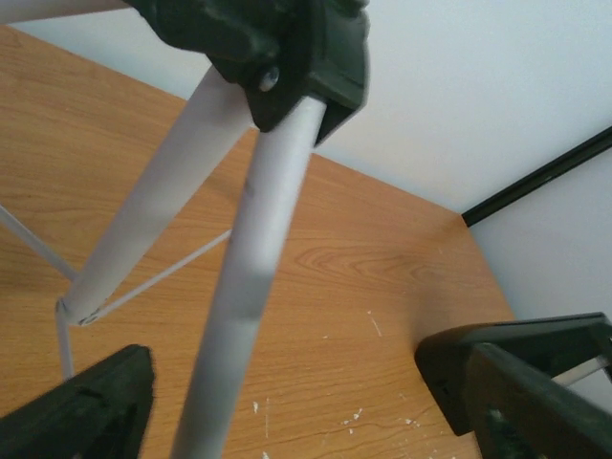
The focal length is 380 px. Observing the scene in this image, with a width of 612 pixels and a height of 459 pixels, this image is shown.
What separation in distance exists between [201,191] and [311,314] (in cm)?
16.9

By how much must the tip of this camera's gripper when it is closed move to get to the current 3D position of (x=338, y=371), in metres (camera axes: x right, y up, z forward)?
(0.034, -0.107, 0.280)

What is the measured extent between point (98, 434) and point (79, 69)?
0.39m

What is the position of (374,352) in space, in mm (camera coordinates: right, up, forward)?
(82, -139, 427)

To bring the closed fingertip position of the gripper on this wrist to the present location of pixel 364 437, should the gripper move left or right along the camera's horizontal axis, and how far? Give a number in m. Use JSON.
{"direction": "right", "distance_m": 0.057}

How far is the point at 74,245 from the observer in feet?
0.88

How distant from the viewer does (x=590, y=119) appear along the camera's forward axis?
68.8 centimetres

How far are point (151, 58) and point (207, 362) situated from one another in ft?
1.31

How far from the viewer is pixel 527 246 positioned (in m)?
0.83

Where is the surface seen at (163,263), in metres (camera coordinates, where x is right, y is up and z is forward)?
(-0.116, -0.027, 0.309)

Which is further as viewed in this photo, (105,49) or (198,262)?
(105,49)

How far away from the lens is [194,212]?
35.9cm

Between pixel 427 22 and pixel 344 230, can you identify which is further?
pixel 344 230

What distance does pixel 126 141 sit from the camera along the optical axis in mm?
349

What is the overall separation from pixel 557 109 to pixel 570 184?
0.744ft

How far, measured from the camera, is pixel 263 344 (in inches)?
13.09

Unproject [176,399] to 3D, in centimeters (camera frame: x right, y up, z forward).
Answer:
(-8.9, -11.8, 26.0)

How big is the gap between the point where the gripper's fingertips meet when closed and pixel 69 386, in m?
0.05

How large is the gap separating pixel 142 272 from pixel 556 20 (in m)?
0.57

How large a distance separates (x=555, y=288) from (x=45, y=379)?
34.64 inches

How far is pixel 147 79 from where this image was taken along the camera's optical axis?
16.43 inches

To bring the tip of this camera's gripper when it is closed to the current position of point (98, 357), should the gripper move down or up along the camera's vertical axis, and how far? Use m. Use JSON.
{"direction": "down", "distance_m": 0.048}

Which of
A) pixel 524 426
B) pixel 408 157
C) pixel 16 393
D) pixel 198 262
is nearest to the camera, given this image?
pixel 524 426

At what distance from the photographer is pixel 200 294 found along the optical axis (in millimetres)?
317

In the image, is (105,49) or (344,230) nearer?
(105,49)

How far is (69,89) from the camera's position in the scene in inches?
13.25

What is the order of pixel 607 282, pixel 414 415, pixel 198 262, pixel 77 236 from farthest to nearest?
pixel 607 282 > pixel 414 415 > pixel 198 262 > pixel 77 236
